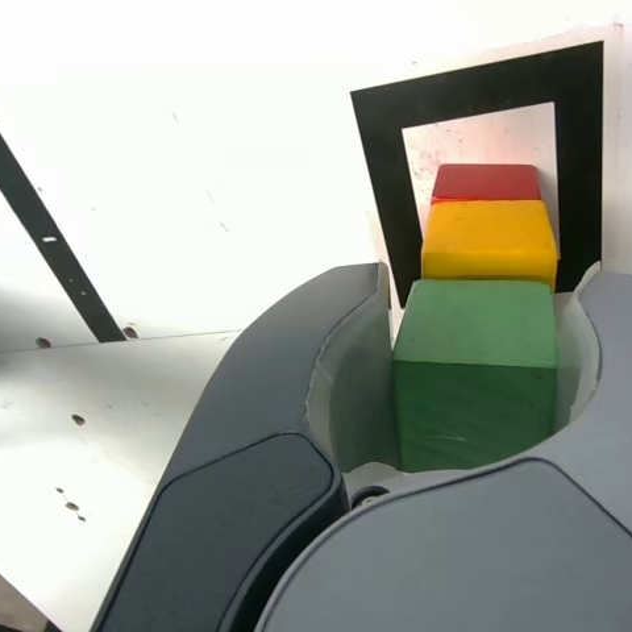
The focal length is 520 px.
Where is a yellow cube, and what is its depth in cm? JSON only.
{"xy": [477, 240], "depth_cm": 15.9}
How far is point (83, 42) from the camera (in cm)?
21.3
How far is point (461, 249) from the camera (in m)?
0.16
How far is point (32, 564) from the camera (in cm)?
49.5
